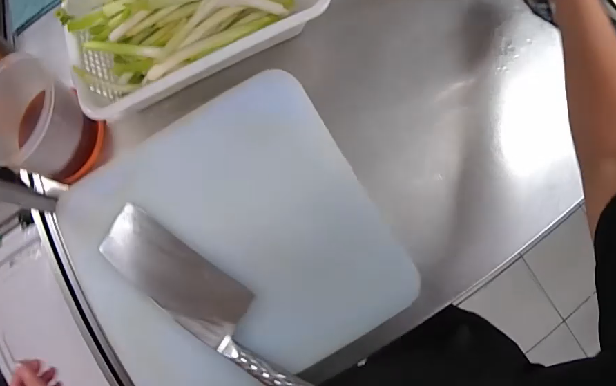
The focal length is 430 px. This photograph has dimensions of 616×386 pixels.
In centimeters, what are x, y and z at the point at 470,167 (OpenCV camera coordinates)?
(22.9, -3.2, 57.1)

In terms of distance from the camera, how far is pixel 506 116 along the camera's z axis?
0.572 m

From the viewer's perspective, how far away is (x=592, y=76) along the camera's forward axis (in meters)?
0.340

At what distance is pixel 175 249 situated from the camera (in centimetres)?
52.3

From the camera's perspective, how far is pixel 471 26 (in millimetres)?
592

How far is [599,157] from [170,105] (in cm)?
55.8

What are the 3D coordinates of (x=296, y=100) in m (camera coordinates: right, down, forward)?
(-0.016, -0.114, 0.523)

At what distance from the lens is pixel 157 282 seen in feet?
1.684

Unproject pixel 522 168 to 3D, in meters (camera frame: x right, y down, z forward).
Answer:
(0.312, -0.028, 0.568)

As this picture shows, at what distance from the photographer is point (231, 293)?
19.60 inches

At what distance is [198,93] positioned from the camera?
0.595 metres

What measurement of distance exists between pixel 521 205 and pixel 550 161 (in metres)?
0.085

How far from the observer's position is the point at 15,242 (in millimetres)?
756

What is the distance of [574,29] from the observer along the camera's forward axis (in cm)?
36.4
